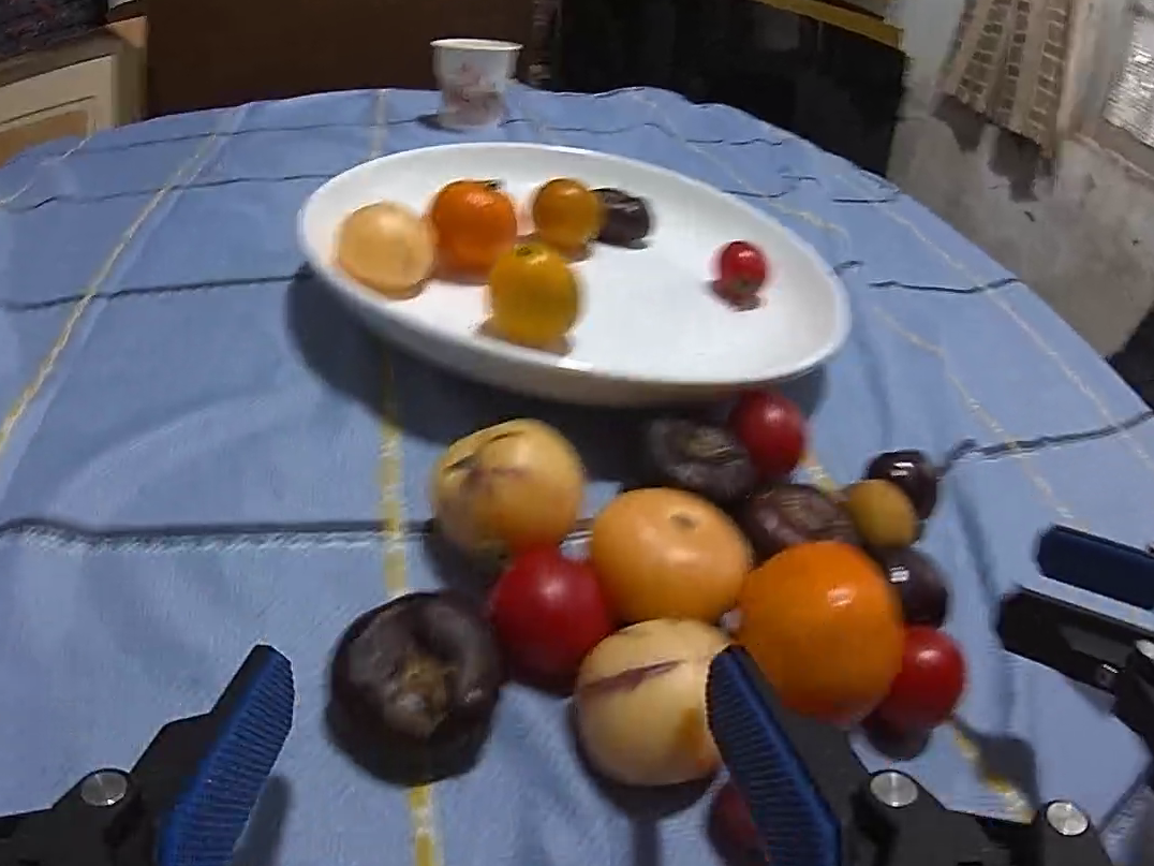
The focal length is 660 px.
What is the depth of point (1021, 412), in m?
0.288
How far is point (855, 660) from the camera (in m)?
0.129
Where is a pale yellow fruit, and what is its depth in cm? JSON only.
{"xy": [641, 721], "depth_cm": 12.9}
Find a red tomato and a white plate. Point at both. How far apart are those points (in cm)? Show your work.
Red tomato: pixel (551, 615), depth ≈ 15.2 cm
White plate: pixel (653, 334), depth ≈ 27.7 cm
Offset across the image ≈ 11.1 cm
Depth offset = 27.7 - 15.2 = 12.5 cm
Straight-line distance = √(offset across the image² + depth offset²) = √(11.1² + 12.5²) = 16.7 cm
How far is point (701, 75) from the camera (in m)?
1.235
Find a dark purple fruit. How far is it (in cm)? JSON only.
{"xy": [910, 470], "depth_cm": 20.3}
